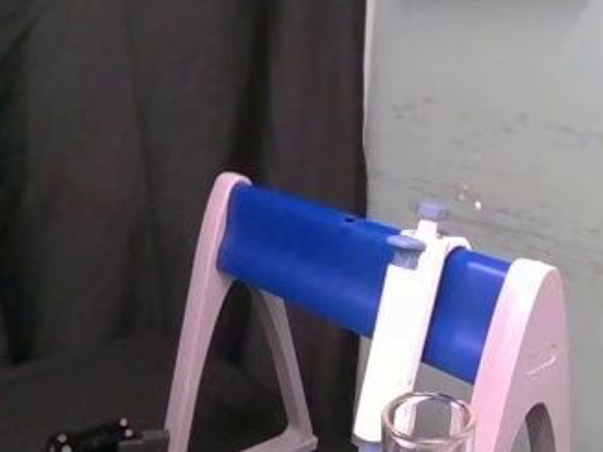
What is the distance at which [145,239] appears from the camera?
943mm

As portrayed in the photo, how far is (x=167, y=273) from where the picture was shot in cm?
97.2

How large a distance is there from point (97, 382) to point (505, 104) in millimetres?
573

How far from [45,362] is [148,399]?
0.165 m

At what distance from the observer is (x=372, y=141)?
3.448 ft

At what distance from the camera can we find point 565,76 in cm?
78.3

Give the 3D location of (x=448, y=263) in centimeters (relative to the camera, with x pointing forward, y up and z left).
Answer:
(41.0, -2.2, -8.4)

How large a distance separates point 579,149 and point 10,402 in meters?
0.676

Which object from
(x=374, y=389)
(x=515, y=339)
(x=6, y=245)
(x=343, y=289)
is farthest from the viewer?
(x=6, y=245)

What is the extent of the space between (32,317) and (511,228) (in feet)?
1.939

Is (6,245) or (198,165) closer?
(6,245)

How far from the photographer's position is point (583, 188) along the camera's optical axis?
78.7 centimetres

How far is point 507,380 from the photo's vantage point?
36.7 cm

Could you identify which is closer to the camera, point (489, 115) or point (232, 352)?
point (489, 115)

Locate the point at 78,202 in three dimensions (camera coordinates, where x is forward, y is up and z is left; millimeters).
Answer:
(890, 25, 261)

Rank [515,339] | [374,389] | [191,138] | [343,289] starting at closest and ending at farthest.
1. [515,339]
2. [374,389]
3. [343,289]
4. [191,138]

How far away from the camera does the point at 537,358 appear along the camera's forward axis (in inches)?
14.99

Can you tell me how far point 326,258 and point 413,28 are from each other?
1.799 ft

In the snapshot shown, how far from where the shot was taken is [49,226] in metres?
0.880

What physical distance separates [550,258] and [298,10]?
0.442 meters

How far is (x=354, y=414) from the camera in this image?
1.193m

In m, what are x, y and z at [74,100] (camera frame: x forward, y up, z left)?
(0.856, 0.138, 0.252)

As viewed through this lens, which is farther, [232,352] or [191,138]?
[232,352]
